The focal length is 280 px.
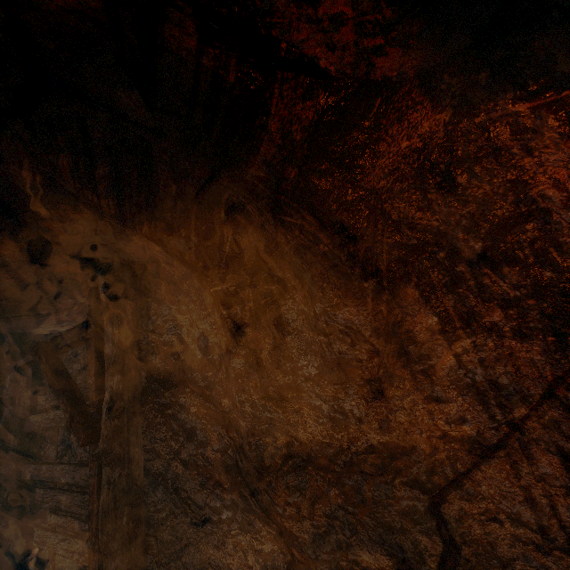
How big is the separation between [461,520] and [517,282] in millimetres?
1572

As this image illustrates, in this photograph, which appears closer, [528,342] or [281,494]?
[528,342]

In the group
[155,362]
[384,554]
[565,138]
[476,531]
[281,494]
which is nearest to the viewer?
[565,138]

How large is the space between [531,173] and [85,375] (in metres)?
6.31

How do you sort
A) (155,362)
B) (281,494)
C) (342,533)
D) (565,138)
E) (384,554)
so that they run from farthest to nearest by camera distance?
1. (155,362)
2. (281,494)
3. (342,533)
4. (384,554)
5. (565,138)

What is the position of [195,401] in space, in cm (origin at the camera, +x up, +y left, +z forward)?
(-128, 99, 315)

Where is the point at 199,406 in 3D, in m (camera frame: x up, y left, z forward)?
(-1.33, 0.94, 3.11)

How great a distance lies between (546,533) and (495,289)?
1.46 m

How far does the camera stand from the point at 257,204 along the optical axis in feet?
6.69

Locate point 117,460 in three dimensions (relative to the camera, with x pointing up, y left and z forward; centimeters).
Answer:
(-167, 161, 273)

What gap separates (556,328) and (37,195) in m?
3.56

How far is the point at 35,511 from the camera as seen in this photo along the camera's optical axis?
4.70 meters

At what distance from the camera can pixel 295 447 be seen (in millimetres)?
2336

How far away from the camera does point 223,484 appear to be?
2998mm

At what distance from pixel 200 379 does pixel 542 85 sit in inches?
141

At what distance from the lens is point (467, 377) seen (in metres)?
1.89

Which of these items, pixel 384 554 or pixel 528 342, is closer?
pixel 528 342

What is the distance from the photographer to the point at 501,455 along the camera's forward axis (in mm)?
1789

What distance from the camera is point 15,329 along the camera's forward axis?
192 inches

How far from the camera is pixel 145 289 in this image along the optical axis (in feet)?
11.7

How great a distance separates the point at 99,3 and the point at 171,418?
11.8 ft

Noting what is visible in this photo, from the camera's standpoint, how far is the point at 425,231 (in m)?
2.00

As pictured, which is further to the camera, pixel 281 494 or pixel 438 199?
pixel 281 494
